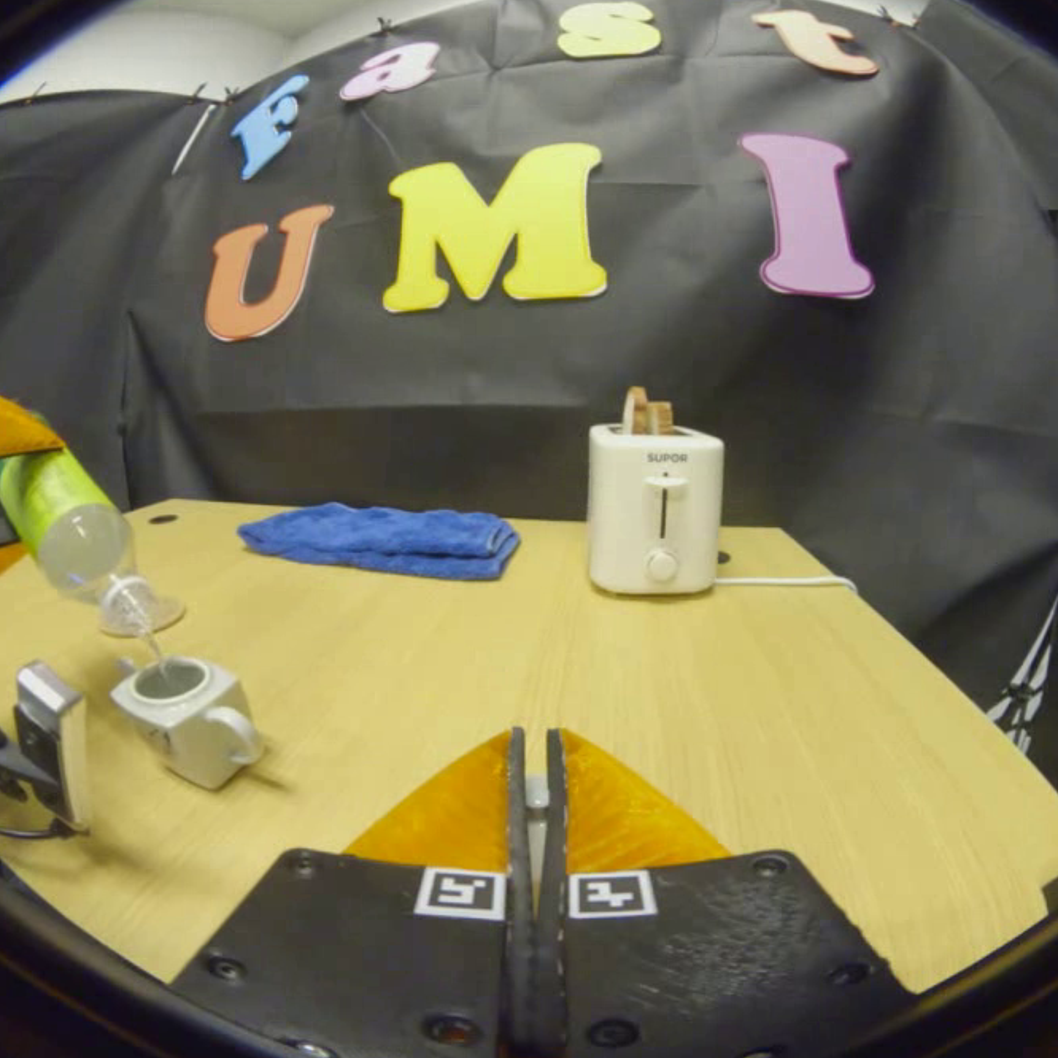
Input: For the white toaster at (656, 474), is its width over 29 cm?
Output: Nope.
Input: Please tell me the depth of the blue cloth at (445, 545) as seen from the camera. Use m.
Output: About 0.550 m.
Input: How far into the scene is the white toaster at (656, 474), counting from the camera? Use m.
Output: About 0.441 m.
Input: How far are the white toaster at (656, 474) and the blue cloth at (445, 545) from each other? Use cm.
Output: About 24.9 cm.
